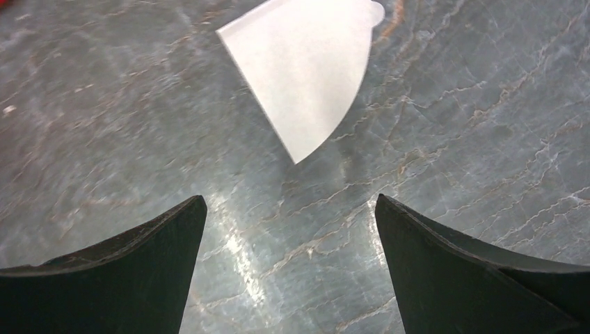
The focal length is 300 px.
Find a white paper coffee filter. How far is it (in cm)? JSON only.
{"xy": [298, 42], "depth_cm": 22.6}
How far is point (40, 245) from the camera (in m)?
0.256
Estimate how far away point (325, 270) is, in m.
0.238
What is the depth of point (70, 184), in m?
0.250
